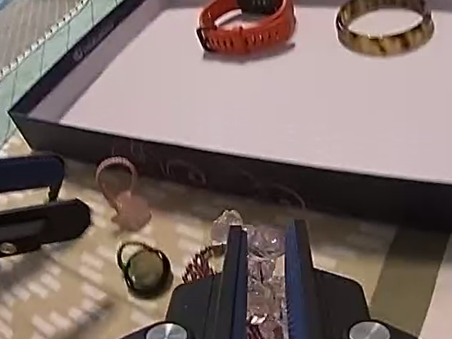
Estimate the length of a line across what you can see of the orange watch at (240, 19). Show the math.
Actual size ≈ 6.7 cm
Opposite edges: (197, 31), (293, 5)
Size in the image = sqrt((293 - 197)^2 + (31 - 5)^2) = 99 px
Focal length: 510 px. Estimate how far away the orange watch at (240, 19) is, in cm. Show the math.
Depth = focal length * actual size / size in the image = 510 * 6.7 / 99 = 34.5 cm
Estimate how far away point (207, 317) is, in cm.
8.8
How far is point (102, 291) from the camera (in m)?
0.215
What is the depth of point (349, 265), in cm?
19.7
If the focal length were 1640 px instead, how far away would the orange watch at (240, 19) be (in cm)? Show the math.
Depth = focal length * actual size / size in the image = 1640 * 6.7 / 99 = 111.0 cm
